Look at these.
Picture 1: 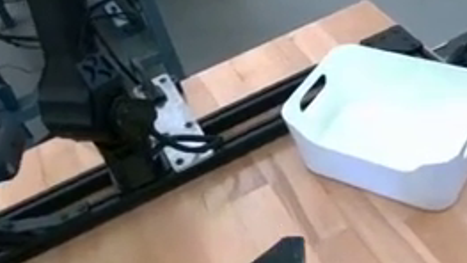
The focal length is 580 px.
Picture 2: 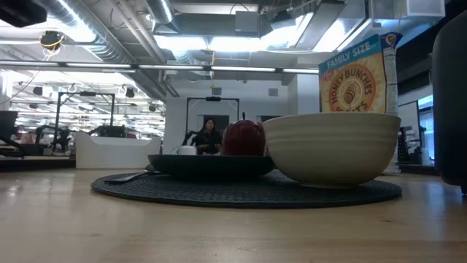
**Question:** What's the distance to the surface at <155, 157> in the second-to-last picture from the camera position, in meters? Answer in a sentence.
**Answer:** The camera sees the surface at <155, 157> in the second-to-last picture at a depth of 0.675 m.

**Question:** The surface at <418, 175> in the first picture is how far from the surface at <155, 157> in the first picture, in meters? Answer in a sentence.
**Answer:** The vector from the surface at <155, 157> in the first picture to the surface at <418, 175> in the first picture has a length of 0.300 m.

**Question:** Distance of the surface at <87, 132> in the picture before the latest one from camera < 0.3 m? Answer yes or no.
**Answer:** no

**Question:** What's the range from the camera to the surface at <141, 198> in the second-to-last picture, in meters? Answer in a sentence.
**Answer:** As far as I can tell, the surface at <141, 198> in the second-to-last picture is 0.682 m from the camera.

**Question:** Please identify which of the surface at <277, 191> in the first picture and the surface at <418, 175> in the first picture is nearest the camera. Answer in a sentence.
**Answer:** From the camera's viewpoint, the closer of the surface at <277, 191> in the first picture and the surface at <418, 175> in the first picture is the surface at <418, 175> in the first picture.

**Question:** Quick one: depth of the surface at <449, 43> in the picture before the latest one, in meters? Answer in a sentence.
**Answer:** Relative to the camera, the surface at <449, 43> in the picture before the latest one sits at a depth of 2.063 m.

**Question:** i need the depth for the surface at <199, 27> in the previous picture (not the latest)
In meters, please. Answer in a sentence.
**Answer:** Along the camera's viewing axis, the surface at <199, 27> in the previous picture (not the latest) is 2.609 m out.

